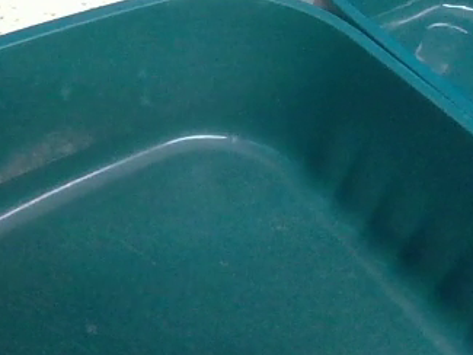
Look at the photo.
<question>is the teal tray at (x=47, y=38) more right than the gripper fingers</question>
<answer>no</answer>
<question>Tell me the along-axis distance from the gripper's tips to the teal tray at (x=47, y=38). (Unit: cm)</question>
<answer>8.7 centimetres</answer>
